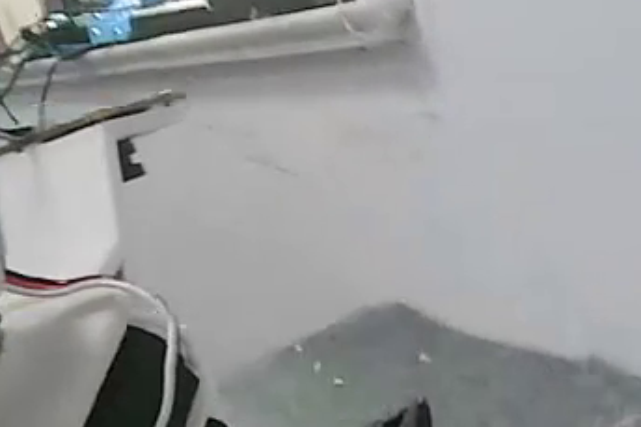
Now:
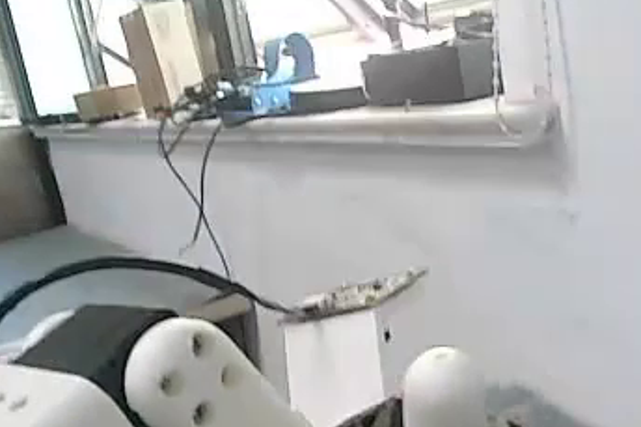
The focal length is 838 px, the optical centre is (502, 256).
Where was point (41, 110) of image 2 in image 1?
out of view
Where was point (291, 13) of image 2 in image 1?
out of view
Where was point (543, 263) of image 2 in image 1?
[411, 173]
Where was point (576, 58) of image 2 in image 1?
out of view
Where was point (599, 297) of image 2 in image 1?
[470, 201]
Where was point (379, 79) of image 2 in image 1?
out of view
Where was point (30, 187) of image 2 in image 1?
out of view
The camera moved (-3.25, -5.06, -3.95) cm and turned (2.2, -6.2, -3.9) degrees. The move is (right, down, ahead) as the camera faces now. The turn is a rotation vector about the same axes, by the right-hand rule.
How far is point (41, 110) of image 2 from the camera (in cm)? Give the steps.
In image 1: out of view, so can't triangulate
Depth ≈ 239.4 cm
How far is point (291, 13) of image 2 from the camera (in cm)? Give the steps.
In image 1: out of view, so can't triangulate
Depth ≈ 127.2 cm
